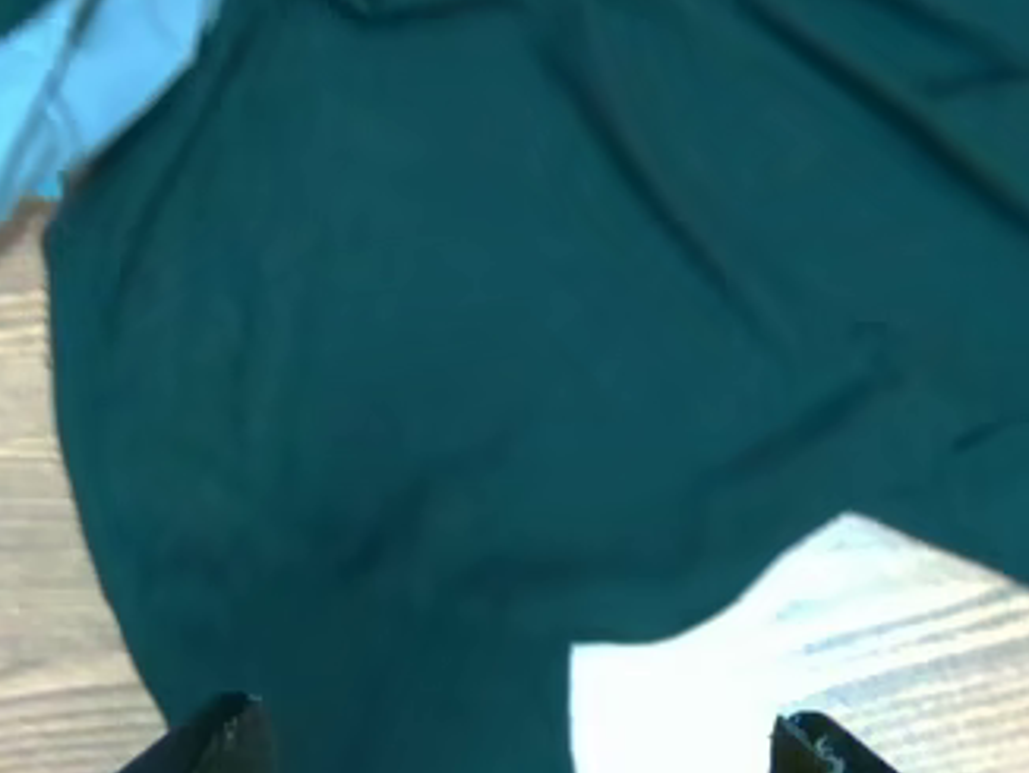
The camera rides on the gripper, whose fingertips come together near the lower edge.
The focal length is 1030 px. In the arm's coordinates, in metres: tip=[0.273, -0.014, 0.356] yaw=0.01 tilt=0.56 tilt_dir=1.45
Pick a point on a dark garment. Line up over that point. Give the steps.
Dark garment: at (724, 190)
Going straight down, the gripper lands at: (456, 544)
Offset right in the image ~ 0.123 m
Offset up in the image ~ 0.164 m
Image right, in the arm's axes = (cos(yaw), sin(yaw)) = (cos(0.01), sin(0.01)) = (1.000, 0.010)
Image up, in the arm's axes = (-sin(yaw), cos(yaw)) = (-0.010, 1.000)
Move = offset right * image right + offset up * image up = 0.123 * (1.000, 0.010) + 0.164 * (-0.010, 1.000) = (0.121, 0.165) m
Target = tip + move = (0.273, -0.014) + (0.121, 0.165) = (0.394, 0.151) m
Length of the move = sqrt(0.121**2 + 0.165**2) = 0.205 m
Lined up to begin with (within 0.02 m)? 0.205 >= 0.02, so no
